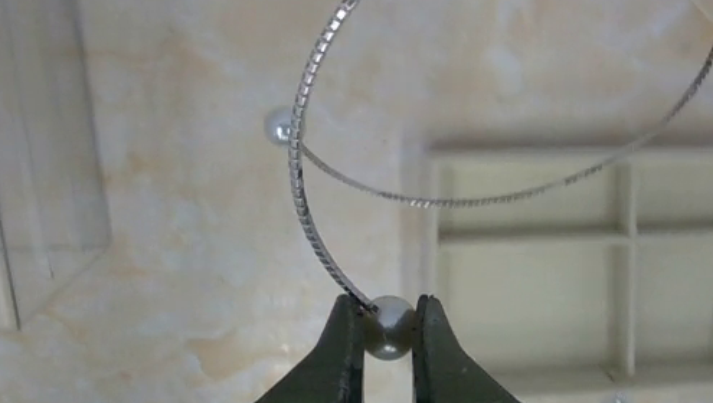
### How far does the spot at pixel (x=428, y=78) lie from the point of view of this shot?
12.4 in

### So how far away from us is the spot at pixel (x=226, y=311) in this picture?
13.2 in

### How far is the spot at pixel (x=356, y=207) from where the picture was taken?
12.9 in

